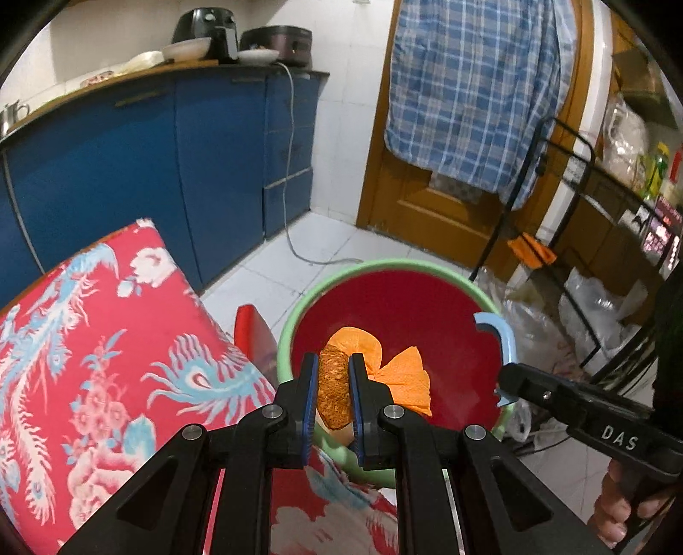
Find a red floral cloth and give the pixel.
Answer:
(106,341)

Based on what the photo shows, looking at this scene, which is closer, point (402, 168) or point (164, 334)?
point (164, 334)

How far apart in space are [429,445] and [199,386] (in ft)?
0.50

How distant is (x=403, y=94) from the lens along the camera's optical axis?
0.84m

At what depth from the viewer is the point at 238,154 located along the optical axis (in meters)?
0.77

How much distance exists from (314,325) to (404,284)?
0.12 m

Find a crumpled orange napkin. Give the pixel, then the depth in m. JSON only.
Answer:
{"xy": [407, 381], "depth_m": 0.131}

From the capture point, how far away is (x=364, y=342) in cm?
13.7

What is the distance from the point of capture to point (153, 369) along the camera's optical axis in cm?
15.5

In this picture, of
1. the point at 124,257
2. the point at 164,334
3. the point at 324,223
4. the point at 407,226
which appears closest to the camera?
the point at 164,334

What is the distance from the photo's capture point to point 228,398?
15.1 centimetres

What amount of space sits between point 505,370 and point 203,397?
0.20 meters

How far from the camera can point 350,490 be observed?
0.12m

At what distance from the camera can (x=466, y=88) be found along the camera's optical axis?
718 mm

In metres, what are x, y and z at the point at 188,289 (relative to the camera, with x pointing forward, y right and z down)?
(0.219, -0.138, -0.003)

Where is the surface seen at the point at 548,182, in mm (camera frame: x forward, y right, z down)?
(787, 921, -475)

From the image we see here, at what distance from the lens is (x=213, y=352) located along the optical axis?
6.86 inches

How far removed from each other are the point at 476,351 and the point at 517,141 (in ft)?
2.94

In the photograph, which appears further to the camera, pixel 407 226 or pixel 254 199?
pixel 407 226
